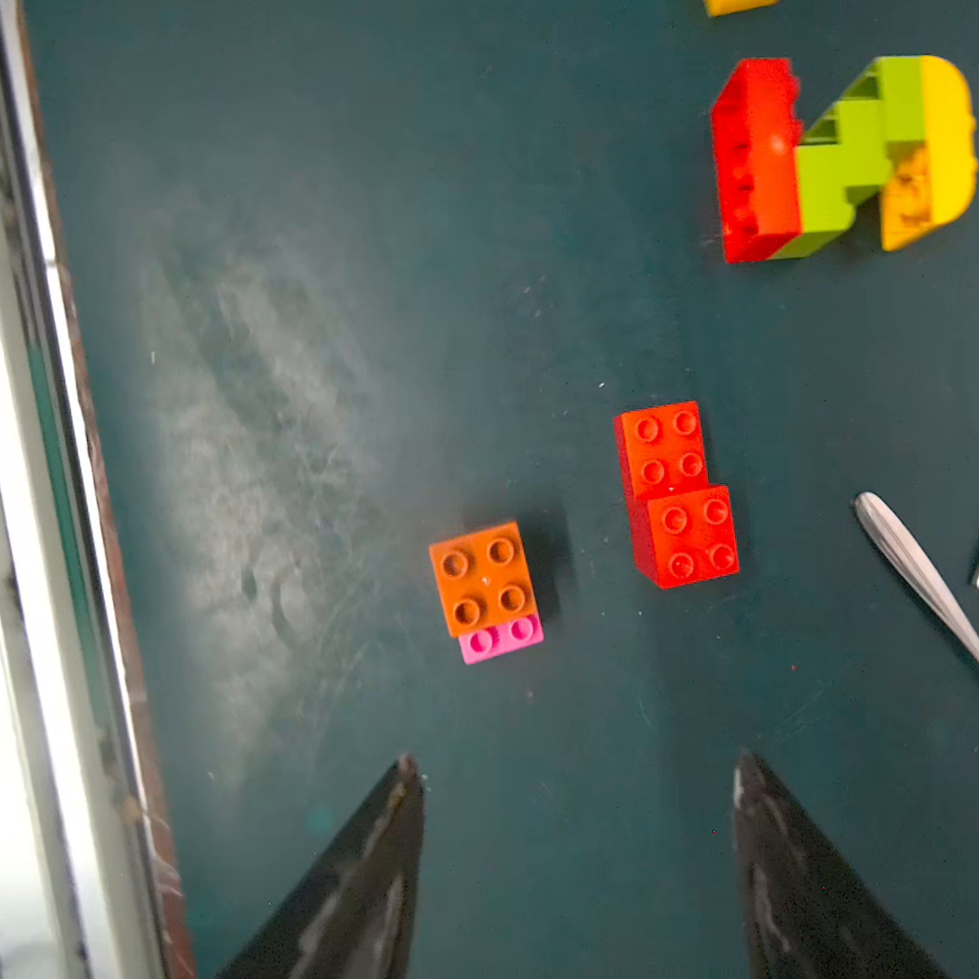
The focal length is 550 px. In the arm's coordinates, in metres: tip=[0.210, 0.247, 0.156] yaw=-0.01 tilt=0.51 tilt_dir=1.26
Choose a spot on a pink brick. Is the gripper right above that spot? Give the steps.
Pink brick: pixel (495, 640)
Where the gripper would land: (516, 629)
Offset right in the image ≈ -0.008 m
Offset up in the image ≈ -0.004 m
Image right, in the arm's axes = (cos(yaw), sin(yaw)) = (cos(-0.01), sin(-0.01)) = (1.000, -0.010)
Image up, in the arm's axes = (-sin(yaw), cos(yaw)) = (0.010, 1.000)
Move = offset right × image right + offset up × image up = -0.008 × (1.000, -0.010) + (-0.004) × (0.010, 1.000) = (-0.008, -0.004) m
New position = tip + move = (0.210, 0.247) + (-0.008, -0.004) = (0.202, 0.243) m
Length of the move = √((-0.008)² + (-0.004)²) = 0.009 m
Lined up (within 0.02 m)? 0.009 < 0.02, so yes
